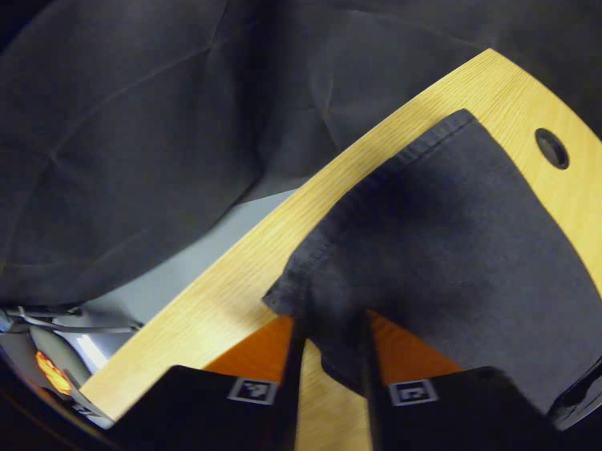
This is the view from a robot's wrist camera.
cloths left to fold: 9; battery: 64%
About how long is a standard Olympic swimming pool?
A standard Olympic swimming pool is 50 metres long.
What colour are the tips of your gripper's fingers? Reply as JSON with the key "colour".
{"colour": "orange"}
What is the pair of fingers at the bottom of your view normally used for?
They are normally used for gripping and picking up objects.
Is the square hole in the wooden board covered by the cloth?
The hole in the wooden board is round rather than square, and the cloth isn't covering it.
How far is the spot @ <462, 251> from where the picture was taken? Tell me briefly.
Around 0.129 m.
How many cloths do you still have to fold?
9 cloths
